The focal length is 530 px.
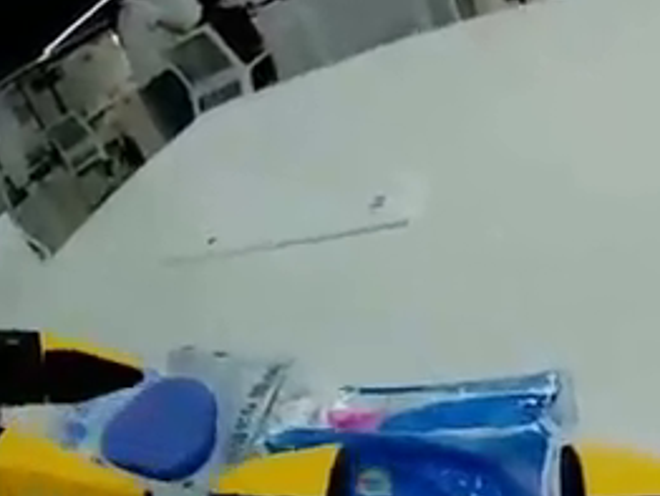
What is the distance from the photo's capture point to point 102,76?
5.274 meters

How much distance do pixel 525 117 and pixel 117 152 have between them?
15.434 ft

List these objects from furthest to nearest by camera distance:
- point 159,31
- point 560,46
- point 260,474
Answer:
point 159,31 → point 560,46 → point 260,474

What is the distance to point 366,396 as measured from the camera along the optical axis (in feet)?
0.913

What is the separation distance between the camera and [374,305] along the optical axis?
0.340 meters

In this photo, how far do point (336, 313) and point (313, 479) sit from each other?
0.259 metres

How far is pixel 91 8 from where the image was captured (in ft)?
17.369

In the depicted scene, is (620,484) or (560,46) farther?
(560,46)

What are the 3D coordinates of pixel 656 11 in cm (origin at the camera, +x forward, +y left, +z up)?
(52.6, -39.8, 29.9)

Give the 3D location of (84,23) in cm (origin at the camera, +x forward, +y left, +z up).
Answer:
(529.1, 296.1, 244.8)

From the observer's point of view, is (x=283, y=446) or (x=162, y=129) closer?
(x=283, y=446)

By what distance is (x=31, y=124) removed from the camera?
5120 millimetres

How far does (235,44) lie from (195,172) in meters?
2.314

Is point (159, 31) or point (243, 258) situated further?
point (159, 31)

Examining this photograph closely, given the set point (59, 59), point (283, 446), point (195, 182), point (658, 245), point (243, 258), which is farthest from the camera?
point (59, 59)

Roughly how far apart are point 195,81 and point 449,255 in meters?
2.982

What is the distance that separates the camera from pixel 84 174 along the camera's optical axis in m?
4.609

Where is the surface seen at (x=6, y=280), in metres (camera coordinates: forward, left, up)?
(1.937, 1.380, -0.160)

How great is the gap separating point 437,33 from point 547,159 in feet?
1.928

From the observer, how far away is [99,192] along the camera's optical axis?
4.650m

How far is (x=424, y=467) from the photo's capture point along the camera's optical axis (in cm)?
20.4

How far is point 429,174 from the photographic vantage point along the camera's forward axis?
0.444 m

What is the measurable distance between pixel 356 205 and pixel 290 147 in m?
0.259
